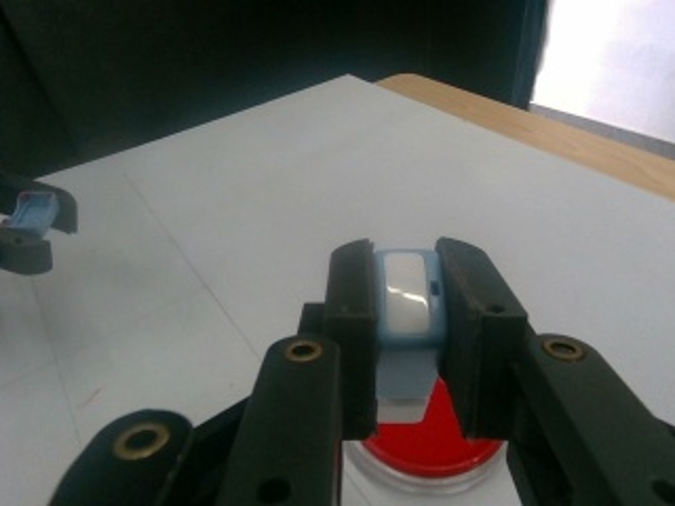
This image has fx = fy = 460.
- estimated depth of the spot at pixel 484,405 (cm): 8
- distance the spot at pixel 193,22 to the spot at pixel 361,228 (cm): 98
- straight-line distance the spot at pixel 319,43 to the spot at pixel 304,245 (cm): 110
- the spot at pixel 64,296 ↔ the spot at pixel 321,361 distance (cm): 30
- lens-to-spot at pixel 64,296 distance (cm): 31
